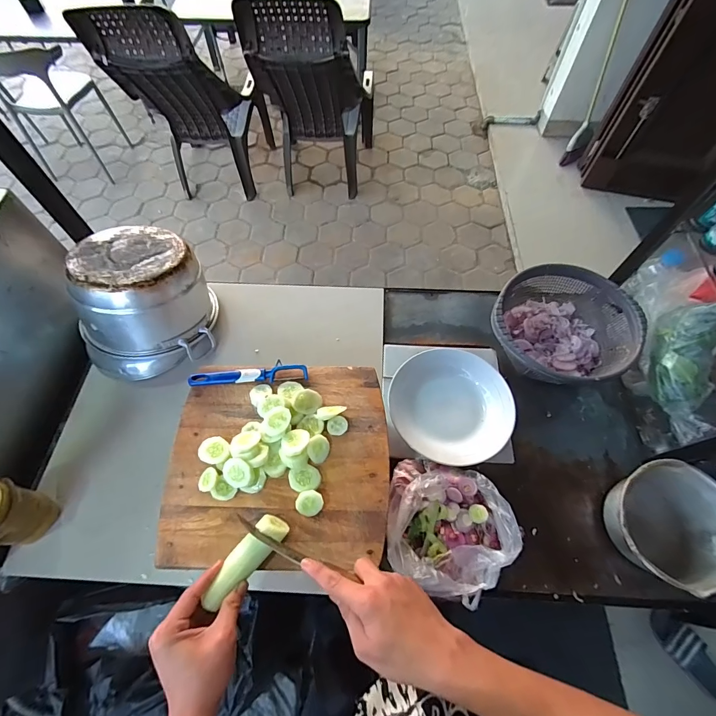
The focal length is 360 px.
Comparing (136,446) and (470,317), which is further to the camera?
(470,317)

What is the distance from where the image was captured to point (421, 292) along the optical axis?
0.848m

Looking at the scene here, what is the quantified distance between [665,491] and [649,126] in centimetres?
242.0

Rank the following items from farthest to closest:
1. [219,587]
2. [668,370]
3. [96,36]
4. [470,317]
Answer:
[96,36] → [470,317] → [668,370] → [219,587]

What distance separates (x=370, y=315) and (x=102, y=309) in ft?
1.649

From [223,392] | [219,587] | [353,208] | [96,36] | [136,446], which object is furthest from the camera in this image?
[353,208]

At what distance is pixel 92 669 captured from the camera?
677mm

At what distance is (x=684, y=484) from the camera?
22.60 inches

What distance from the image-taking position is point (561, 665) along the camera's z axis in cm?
120.1

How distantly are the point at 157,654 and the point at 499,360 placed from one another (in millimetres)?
687

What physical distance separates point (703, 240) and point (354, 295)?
0.609 m

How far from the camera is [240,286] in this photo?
33.91 inches

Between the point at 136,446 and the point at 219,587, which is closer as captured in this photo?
the point at 219,587

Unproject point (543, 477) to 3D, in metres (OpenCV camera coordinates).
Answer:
(0.325, 0.210, 0.637)

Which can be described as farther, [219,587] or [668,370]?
[668,370]

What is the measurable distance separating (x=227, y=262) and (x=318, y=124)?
0.941m

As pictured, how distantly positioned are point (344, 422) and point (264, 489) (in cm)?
14.2

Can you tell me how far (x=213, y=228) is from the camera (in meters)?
2.234

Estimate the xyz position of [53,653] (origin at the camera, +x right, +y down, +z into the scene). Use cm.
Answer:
(-54.4, 52.8, 64.0)

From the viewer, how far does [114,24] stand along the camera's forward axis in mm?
1488

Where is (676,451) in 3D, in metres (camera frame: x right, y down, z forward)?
(0.542, 0.159, 0.618)

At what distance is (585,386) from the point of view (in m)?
0.722

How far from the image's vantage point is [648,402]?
26.43 inches
